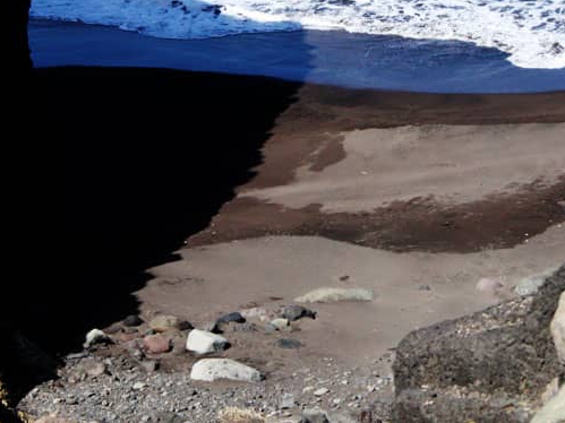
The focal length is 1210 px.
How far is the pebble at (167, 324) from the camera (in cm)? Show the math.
Edge pixels: (147, 322), (183, 322)
Actual span: about 32.3 cm
Span in pixels = 183 - 147 = 36 px
Depth = focal length * actual span / span in pixels = 1210 * 32.3 / 36 = 1085.6 cm
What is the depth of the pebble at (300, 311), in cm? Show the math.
Edge pixels: (279, 316), (315, 311)
Actual span: about 32.5 cm
Span in pixels = sqrt((315 - 279)^2 + (316 - 311)^2) = 36 px
Depth = focal length * actual span / span in pixels = 1210 * 32.5 / 36 = 1092.4 cm
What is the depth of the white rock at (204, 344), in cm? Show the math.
Edge pixels: (185, 339), (228, 346)
Actual span: about 38.4 cm
Span in pixels = sqrt((228 - 185)^2 + (346 - 339)^2) = 44 px
Depth = focal length * actual span / span in pixels = 1210 * 38.4 / 44 = 1056.0 cm
